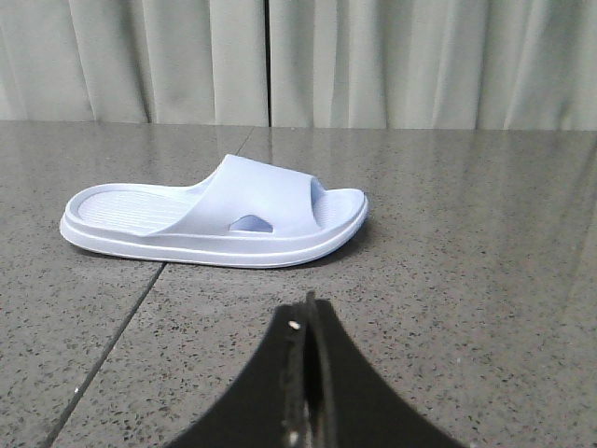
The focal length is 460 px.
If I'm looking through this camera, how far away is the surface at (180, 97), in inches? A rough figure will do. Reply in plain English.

The surface at (180, 97) is at a depth of 29in.

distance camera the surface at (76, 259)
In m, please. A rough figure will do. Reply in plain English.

The estimated depth of the surface at (76, 259) from the camera is 0.34m.

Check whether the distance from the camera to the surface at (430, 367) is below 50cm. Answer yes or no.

yes

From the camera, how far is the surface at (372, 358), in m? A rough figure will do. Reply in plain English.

Relative to the camera, the surface at (372, 358) sits at a depth of 0.24m.

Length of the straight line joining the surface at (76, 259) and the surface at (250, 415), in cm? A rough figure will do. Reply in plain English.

The 3D distance between the surface at (76, 259) and the surface at (250, 415) comes to 31cm.

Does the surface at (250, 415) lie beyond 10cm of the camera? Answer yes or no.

no

